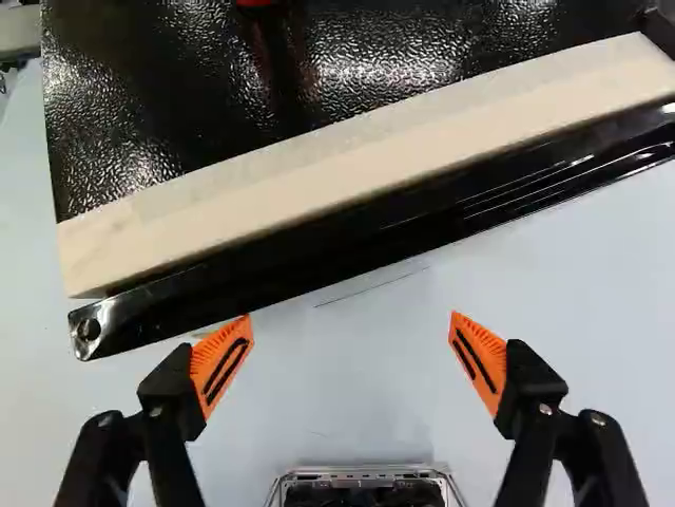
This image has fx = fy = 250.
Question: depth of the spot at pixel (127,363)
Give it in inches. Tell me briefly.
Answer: 36.8 in from the camera.

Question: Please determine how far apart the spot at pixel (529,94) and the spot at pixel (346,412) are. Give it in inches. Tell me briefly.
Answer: approx 38.3 in

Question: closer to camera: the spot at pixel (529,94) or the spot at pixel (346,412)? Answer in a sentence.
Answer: That would be the spot at pixel (529,94).

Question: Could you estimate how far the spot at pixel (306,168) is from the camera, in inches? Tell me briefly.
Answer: Looks like 6.2 in.

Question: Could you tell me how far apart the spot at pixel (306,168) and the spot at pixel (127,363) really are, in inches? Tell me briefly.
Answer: About 47.2 in.

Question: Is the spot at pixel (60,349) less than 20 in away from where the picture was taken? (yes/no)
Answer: no

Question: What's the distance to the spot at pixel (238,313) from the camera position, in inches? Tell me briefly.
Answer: Roughly 6.5 in.

